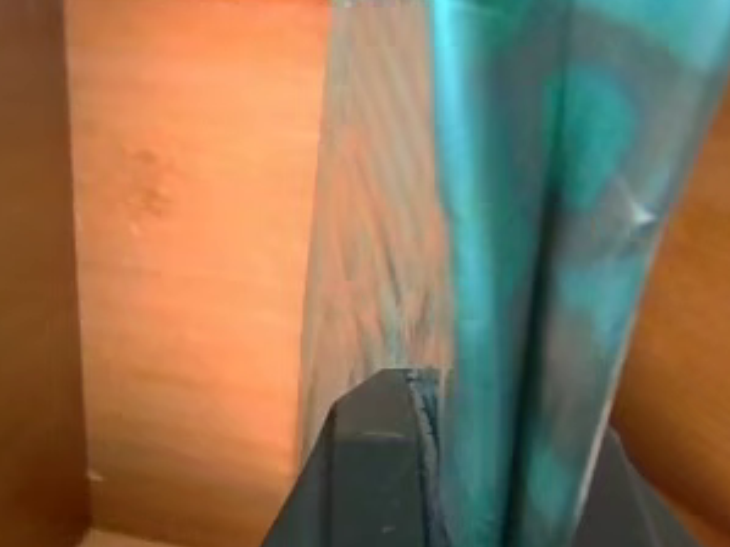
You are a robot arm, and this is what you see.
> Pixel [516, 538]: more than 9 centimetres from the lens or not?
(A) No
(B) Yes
(A) No
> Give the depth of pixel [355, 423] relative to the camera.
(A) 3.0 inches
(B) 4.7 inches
(A) 3.0 inches
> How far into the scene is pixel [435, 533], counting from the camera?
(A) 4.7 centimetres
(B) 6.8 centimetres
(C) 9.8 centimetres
(B) 6.8 centimetres
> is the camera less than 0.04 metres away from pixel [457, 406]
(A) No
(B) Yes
(A) No
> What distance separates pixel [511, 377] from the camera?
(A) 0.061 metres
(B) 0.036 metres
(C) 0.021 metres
(A) 0.061 metres
